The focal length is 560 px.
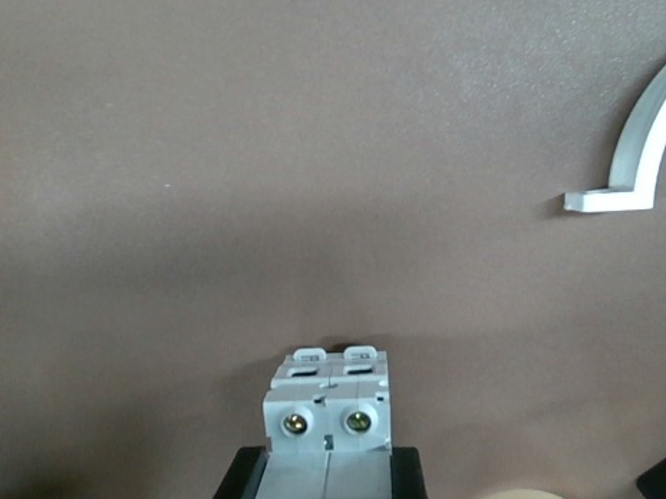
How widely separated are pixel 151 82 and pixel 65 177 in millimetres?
45

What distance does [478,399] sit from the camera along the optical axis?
201 millimetres

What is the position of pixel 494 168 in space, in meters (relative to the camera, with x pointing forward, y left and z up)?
(0.187, -0.055, 0.027)

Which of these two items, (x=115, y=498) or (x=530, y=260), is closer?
(x=530, y=260)

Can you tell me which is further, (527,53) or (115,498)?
(115,498)

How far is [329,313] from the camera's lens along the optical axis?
199 millimetres

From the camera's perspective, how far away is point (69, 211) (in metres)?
0.20

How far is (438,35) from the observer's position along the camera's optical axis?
0.18 m

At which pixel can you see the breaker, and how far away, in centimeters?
(329,402), 14.8 centimeters

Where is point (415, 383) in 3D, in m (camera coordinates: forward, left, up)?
(0.201, -0.030, -0.049)

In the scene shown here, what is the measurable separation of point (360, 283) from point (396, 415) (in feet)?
0.17

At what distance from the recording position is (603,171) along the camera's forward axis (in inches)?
7.23

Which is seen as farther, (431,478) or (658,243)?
(431,478)

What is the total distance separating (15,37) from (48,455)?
0.15 m

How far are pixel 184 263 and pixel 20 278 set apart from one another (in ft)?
0.20

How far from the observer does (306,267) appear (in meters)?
0.20

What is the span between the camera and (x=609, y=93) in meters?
0.18

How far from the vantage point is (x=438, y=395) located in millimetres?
201
